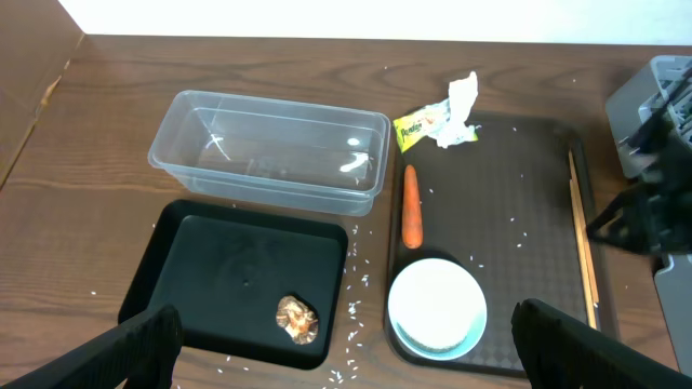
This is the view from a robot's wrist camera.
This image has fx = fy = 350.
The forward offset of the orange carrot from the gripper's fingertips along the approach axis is 37 centimeters.
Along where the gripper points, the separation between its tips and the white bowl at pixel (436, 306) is 28 centimeters.
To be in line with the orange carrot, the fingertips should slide 9 centimeters right.
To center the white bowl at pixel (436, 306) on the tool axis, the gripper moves 11 centimeters right and 26 centimeters down.
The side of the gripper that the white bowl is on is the right.
